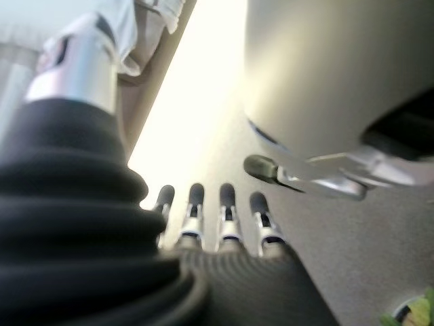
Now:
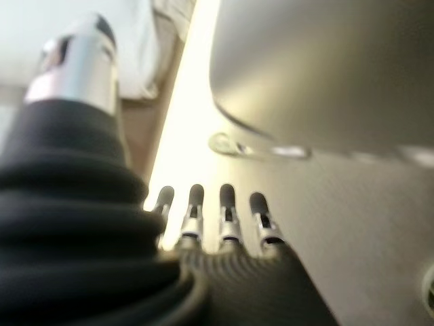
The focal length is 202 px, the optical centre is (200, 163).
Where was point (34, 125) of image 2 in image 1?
on the gripper
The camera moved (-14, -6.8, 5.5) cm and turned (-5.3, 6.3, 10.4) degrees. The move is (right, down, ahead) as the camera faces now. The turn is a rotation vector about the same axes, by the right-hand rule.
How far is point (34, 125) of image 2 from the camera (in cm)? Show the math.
Same point in image 1: it moves with the camera, so can't triangulate
Depth by eye ~ 4.4 cm
